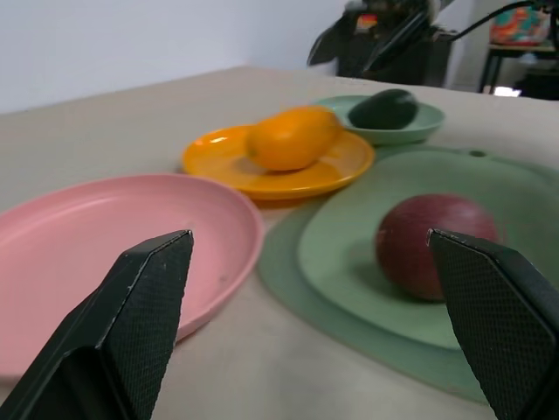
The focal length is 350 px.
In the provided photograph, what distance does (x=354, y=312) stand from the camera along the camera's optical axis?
7.26 inches

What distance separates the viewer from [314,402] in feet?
0.49

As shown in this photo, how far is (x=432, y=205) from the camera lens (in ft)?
0.59

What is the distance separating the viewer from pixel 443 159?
37.1 centimetres

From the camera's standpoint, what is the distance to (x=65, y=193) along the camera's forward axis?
0.925 feet

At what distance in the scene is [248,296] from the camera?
203 mm

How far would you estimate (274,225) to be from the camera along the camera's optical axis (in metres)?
0.26

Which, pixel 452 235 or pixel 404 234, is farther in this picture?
pixel 404 234

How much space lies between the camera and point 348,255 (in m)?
0.23

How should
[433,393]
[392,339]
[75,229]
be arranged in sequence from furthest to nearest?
[75,229] → [392,339] → [433,393]

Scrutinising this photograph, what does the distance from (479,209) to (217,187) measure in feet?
0.60

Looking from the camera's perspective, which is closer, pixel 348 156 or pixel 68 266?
pixel 68 266

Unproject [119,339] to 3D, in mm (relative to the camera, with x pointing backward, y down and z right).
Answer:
(-60, 22, -28)

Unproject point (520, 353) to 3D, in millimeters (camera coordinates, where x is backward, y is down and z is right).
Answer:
(-64, 27, 45)

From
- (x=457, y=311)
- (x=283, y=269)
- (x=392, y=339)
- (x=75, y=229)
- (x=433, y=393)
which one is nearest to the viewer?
(x=457, y=311)

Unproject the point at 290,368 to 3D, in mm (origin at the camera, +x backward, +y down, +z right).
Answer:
(-163, 75, 5)

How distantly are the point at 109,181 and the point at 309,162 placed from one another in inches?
7.27

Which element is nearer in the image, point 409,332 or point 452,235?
point 452,235

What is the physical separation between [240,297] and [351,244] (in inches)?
3.34

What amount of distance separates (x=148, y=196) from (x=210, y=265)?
0.372 feet

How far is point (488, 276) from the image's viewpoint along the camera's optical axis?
0.240 ft

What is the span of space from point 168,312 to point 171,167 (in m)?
0.31

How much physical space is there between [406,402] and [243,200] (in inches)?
6.36
